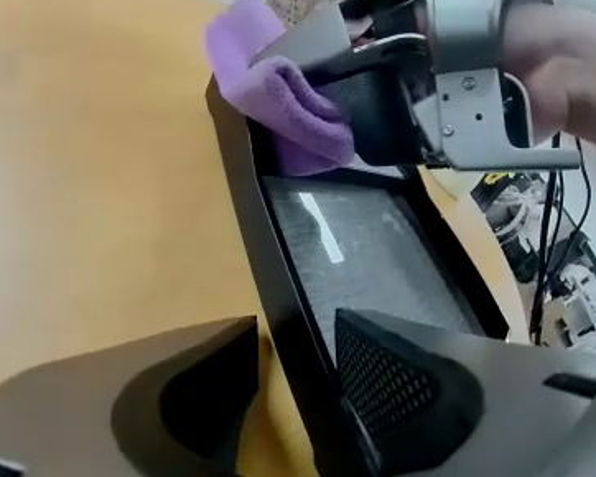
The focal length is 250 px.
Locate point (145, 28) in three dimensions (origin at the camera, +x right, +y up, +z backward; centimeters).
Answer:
(-20.0, 25.7, -21.7)

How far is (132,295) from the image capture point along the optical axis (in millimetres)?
104

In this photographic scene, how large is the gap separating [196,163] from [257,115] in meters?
0.063

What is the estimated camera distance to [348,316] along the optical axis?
0.105 meters

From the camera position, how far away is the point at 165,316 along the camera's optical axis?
0.108m

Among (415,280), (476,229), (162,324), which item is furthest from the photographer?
(476,229)

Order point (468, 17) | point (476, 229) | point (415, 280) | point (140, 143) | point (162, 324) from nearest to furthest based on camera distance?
point (468, 17), point (162, 324), point (140, 143), point (415, 280), point (476, 229)

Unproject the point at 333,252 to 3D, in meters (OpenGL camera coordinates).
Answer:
(0.022, -0.009, -0.156)

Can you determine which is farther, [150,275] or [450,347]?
[150,275]

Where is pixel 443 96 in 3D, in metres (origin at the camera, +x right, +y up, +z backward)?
(0.059, 0.055, -0.080)

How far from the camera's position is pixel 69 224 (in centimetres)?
9.9

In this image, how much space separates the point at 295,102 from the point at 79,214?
0.126 m

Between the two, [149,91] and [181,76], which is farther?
[181,76]

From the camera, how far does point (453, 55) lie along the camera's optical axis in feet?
0.221

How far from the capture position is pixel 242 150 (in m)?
0.139

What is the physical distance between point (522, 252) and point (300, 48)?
9.637ft

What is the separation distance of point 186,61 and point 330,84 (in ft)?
0.693

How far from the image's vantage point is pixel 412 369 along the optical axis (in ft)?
0.212

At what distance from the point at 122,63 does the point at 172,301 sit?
0.224 meters

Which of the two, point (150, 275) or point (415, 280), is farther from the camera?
point (415, 280)

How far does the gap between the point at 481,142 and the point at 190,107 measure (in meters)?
0.214

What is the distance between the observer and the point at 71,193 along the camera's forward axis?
0.343 ft

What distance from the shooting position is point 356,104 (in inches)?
5.02
